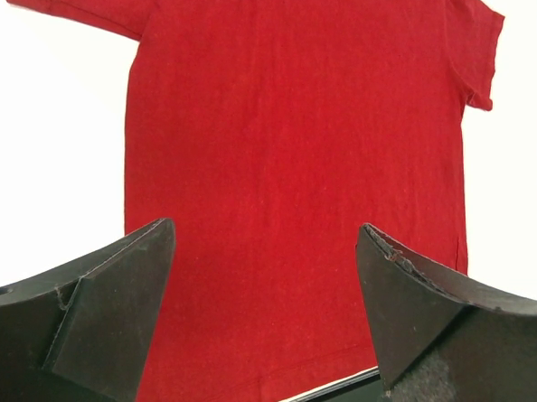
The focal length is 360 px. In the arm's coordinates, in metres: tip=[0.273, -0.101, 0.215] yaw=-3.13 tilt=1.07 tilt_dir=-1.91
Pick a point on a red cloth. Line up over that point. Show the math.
Red cloth: at (296, 101)
Spot straight below the gripper: (157, 222)
Gap right in the image ≈ 0.148 m
Gap up in the image ≈ 0.135 m
Image right, in the arm's axes = (cos(yaw), sin(yaw)) = (cos(-3.13), sin(-3.13)) = (-1.000, -0.012)
Image up, in the arm's axes = (-sin(yaw), cos(yaw)) = (0.012, -1.000)
Move = gap right · image right + gap up · image up = 0.148 · (-1.000, -0.012) + 0.135 · (0.012, -1.000) = (-0.146, -0.137) m
Target = tip + move = (0.273, -0.101) + (-0.146, -0.137) = (0.127, -0.238) m
Distance to move = √((-0.146)² + (-0.137)²) = 0.200 m
Lined up to begin with (within 0.02 m)? 0.200 ≥ 0.02, so no
